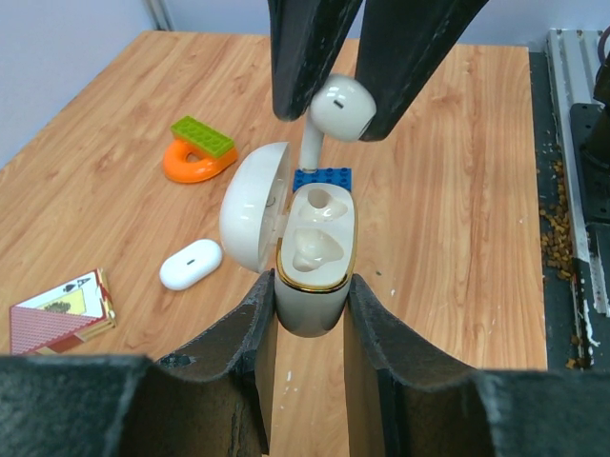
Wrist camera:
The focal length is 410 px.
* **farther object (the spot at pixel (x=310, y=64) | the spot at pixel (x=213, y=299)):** The spot at pixel (x=213, y=299)
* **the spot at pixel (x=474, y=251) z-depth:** 42 centimeters
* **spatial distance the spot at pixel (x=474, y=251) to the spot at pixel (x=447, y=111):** 24 centimeters
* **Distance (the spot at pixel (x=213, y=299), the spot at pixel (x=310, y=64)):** 36 centimeters
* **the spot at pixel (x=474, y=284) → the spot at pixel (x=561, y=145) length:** 25 centimeters
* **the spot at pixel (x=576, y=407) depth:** 3 centimeters
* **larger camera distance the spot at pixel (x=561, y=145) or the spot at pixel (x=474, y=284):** The spot at pixel (x=561, y=145)
